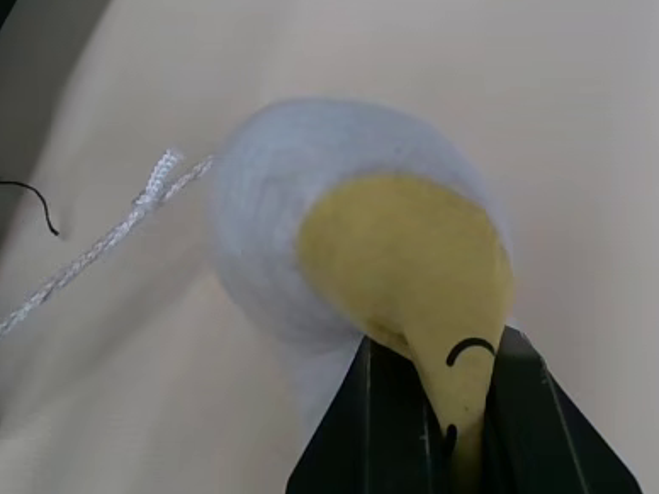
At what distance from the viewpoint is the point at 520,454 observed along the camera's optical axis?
0.201 feet

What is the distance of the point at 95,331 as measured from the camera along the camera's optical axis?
0.132m

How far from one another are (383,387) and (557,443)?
0.018 meters

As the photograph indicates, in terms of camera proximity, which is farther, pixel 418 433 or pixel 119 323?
pixel 119 323

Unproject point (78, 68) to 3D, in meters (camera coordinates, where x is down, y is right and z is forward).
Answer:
(-0.041, -0.057, 0.159)

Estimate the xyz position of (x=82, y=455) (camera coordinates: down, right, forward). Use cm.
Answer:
(3.9, -4.6, 12.7)

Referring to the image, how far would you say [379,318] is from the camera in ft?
0.229

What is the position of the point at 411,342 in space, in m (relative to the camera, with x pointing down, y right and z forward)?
(0.010, 0.008, 0.066)

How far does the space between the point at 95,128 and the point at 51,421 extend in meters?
0.063

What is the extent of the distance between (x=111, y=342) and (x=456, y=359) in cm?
8.6

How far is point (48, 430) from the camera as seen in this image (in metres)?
0.128

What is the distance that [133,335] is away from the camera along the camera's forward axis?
0.427 ft

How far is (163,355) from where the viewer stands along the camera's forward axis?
0.420ft

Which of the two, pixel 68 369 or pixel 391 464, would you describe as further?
pixel 68 369

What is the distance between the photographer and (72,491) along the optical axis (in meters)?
0.126

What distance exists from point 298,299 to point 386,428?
0.030 metres

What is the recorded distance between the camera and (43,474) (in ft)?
0.415

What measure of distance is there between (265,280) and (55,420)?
62mm

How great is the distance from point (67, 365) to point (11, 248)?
0.090ft

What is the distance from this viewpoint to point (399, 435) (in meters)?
0.062
